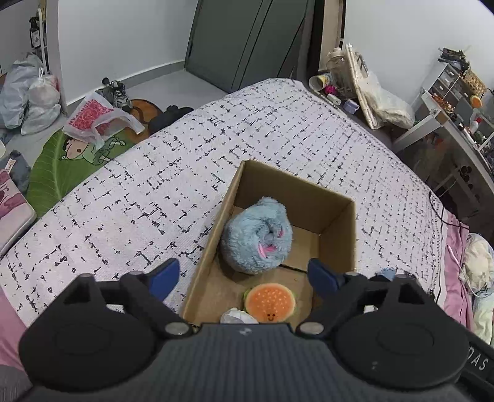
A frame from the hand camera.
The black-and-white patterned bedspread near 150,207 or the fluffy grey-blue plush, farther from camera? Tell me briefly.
My answer is the black-and-white patterned bedspread.
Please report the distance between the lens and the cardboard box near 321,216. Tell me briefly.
Approximately 305 mm.
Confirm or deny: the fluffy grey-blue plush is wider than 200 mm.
no
